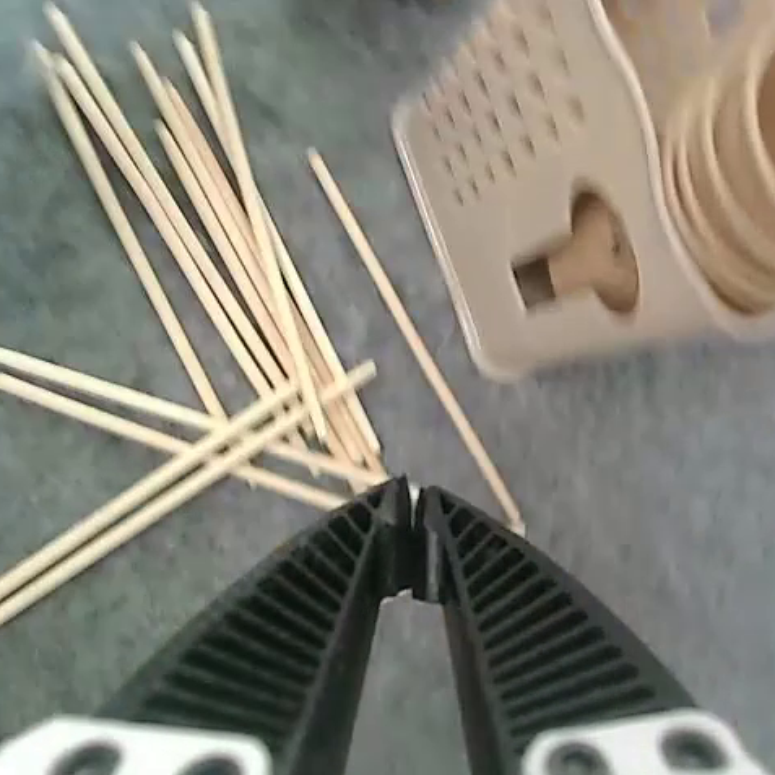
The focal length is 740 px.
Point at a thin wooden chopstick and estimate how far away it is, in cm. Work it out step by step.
Position in the image: (70, 119)
Edges: (34, 45), (216, 414)
Apparent size = √((216 − 34)² + (414 − 45)²) = 411 px
Actual size ≈ 16.2 cm
Distance = focal length × actual size ÷ apparent size = 740 × 16.2 ÷ 411 = 29.2 cm
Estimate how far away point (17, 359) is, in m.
0.274
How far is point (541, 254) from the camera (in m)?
0.287
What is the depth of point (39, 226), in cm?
28.5
